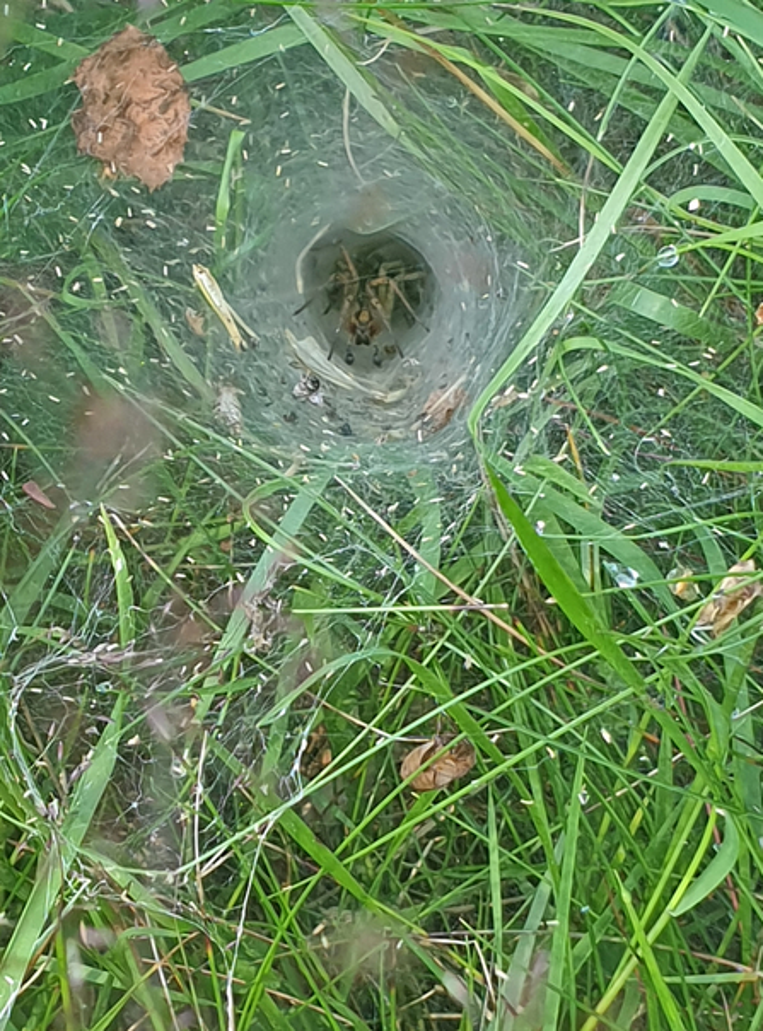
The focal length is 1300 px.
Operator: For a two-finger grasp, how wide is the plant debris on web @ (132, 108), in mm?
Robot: ~19 mm
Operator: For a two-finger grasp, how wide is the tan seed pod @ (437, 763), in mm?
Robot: ~8 mm
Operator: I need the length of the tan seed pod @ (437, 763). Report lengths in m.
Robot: ~0.012 m
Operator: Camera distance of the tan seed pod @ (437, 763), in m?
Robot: ~0.207 m
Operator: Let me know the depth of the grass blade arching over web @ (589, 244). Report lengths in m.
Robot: ~0.196 m
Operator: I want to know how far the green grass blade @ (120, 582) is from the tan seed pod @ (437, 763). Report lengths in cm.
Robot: ~5.9 cm
